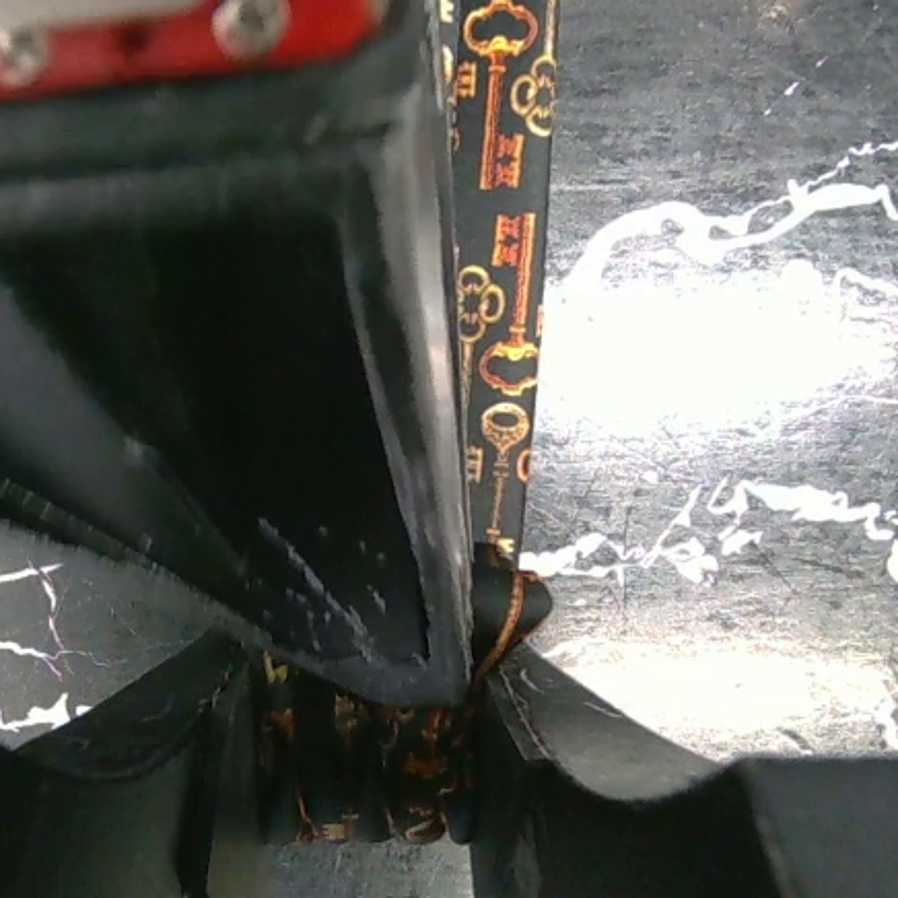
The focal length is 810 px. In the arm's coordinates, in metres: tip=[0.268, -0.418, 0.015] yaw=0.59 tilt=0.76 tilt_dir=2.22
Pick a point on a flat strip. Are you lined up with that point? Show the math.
Flat strip: at (505, 206)
Spot straight below the gripper: (377, 605)
Offset right in the picture: about 0.019 m
Offset up in the picture: about 0.062 m
Picture right, in the arm's axes = (cos(yaw), sin(yaw)) = (cos(0.59), sin(0.59)) = (0.831, 0.556)
Picture up, in the arm's axes = (-sin(yaw), cos(yaw)) = (-0.556, 0.831)
Move = offset right * picture right + offset up * picture up = 0.019 * (0.831, 0.556) + 0.062 * (-0.556, 0.831) = (-0.019, 0.062) m
Target = tip + move = (0.268, -0.418) + (-0.019, 0.062) = (0.249, -0.356) m
Length of the move = sqrt((-0.019)^2 + 0.062^2) = 0.065 m
Lined up (within 0.02 m)? 0.065 >= 0.02, so no
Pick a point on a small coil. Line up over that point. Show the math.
Small coil: at (367, 767)
Spot straight below the gripper: (377, 605)
Offset right in the picture: about 0.002 m
Offset up in the picture: about -0.012 m
Picture right, in the arm's axes = (cos(yaw), sin(yaw)) = (cos(0.59), sin(0.59)) = (0.831, 0.556)
Picture up, in the arm's axes = (-sin(yaw), cos(yaw)) = (-0.556, 0.831)
Move = offset right * picture right + offset up * picture up = 0.002 * (0.831, 0.556) + (-0.012) * (-0.556, 0.831) = (0.008, -0.009) m
Target = tip + move = (0.268, -0.418) + (0.008, -0.009) = (0.276, -0.427) m
Length of the move = sqrt(0.008^2 + (-0.009)^2) = 0.012 m
Already lined up (within 0.02 m)? 0.012 < 0.02, so yes
